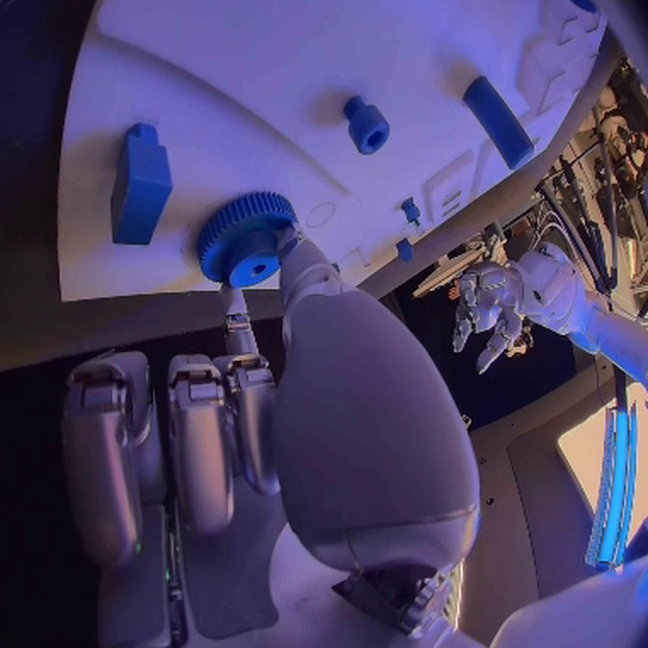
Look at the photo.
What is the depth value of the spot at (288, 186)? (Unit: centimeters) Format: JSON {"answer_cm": 11.2}
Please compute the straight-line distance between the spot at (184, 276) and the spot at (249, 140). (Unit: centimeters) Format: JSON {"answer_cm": 8.7}
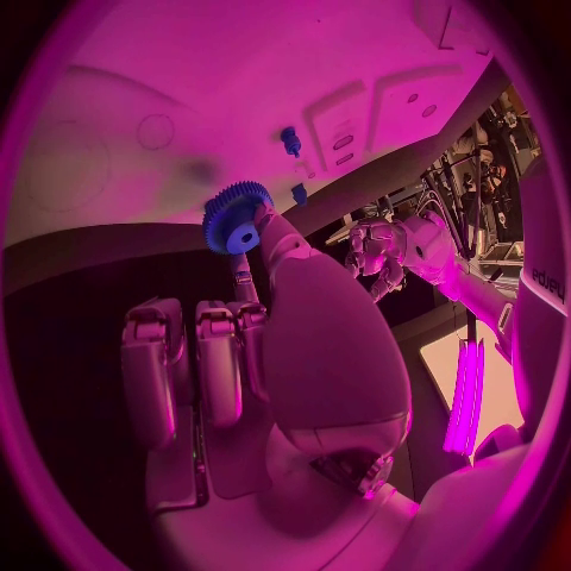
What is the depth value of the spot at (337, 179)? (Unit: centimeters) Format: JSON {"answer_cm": 24.7}
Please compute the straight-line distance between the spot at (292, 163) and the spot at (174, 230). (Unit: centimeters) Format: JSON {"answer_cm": 16.0}
